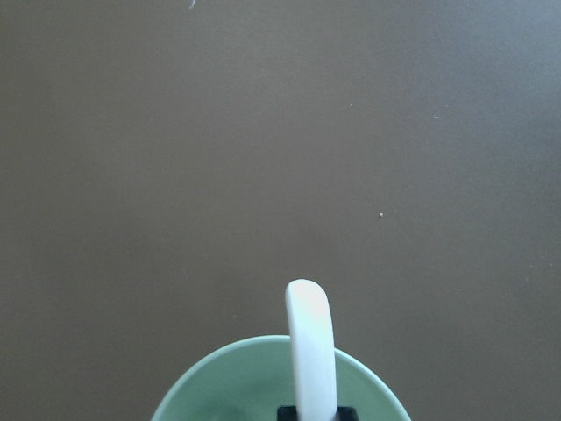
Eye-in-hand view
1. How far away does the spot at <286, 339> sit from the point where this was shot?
About 8.0 in.
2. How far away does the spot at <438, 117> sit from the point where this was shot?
About 10.7 in.
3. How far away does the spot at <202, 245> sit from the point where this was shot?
About 10.4 in.
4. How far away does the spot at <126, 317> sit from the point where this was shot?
About 10.1 in.
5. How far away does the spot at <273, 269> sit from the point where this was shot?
About 10.1 in.
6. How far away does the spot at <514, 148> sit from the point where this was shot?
About 10.3 in.
